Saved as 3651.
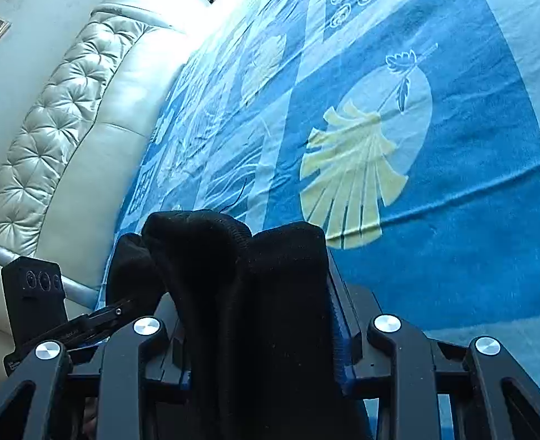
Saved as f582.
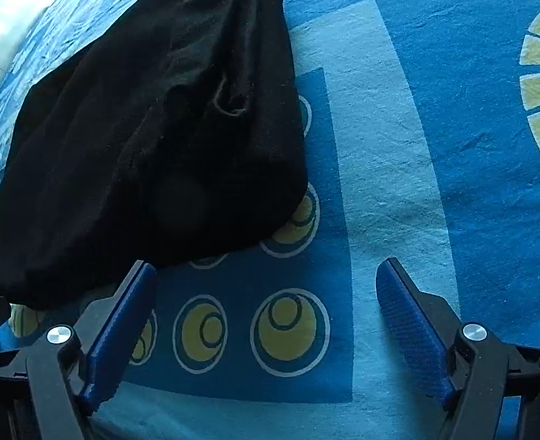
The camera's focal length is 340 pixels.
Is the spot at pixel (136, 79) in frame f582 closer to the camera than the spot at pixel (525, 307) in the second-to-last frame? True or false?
false
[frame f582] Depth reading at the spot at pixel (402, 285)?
about 9.8 cm
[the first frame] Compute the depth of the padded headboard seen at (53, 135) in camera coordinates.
about 110.3 cm
